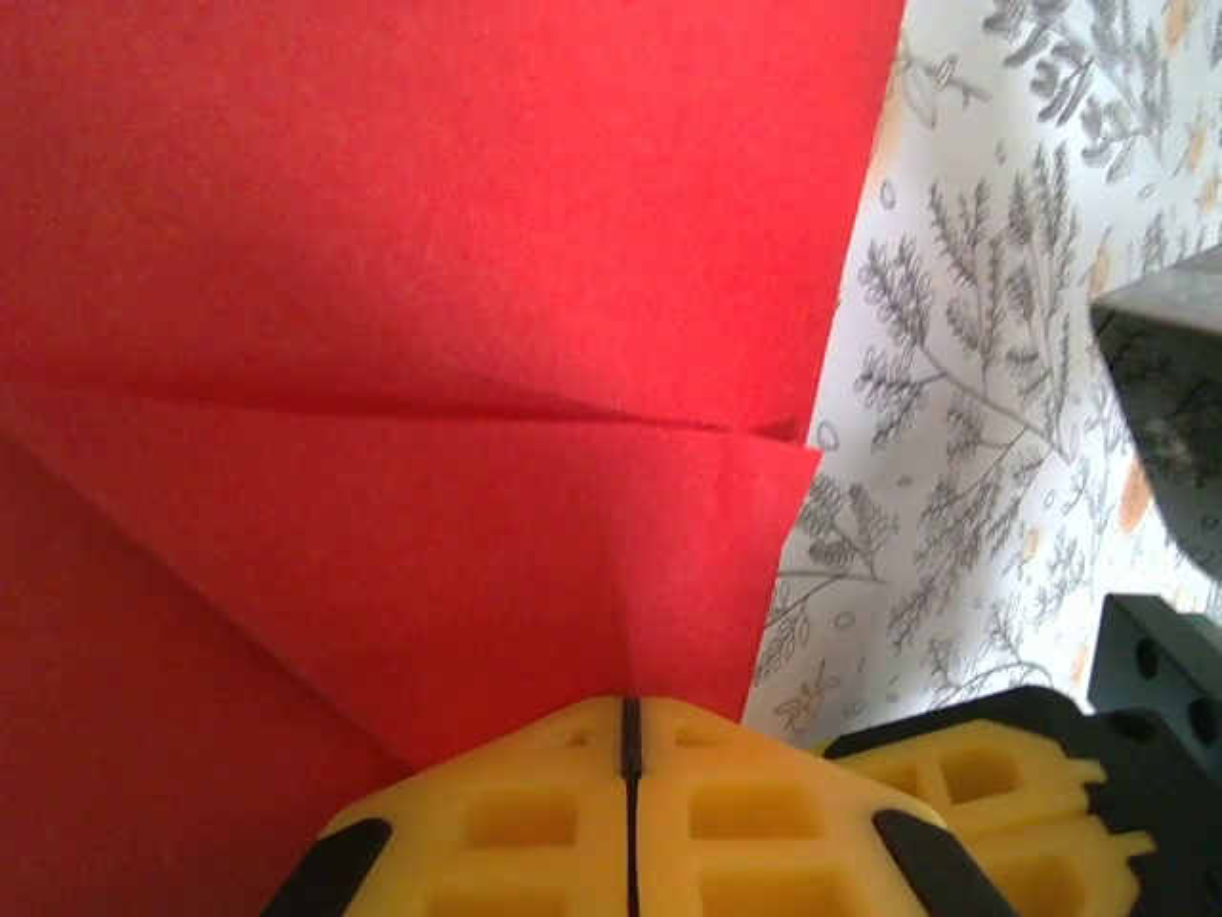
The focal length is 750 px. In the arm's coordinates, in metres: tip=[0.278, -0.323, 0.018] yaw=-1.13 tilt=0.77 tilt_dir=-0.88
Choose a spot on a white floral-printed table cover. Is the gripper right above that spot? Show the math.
White floral-printed table cover: at (1045, 170)
Going straight down, the gripper lands at: (615, 721)
Offset right in the picture ≈ 0.113 m
Offset up in the picture ≈ 0.071 m
Picture right, in the arm's axes = (cos(yaw), sin(yaw)) = (cos(-1.13), sin(-1.13)) = (0.427, -0.904)
Picture up, in the arm's axes = (-sin(yaw), cos(yaw)) = (0.904, 0.427)
Move = offset right × picture right + offset up × picture up = 0.113 × (0.427, -0.904) + 0.071 × (0.904, 0.427) = (0.112, -0.072) m
New position = tip + move = (0.278, -0.323) + (0.112, -0.072) = (0.390, -0.395) m
Distance to move = √(0.112² + (-0.072)²) = 0.133 m
Lined up (within 0.02 m)? 0.133 ≥ 0.02, so no
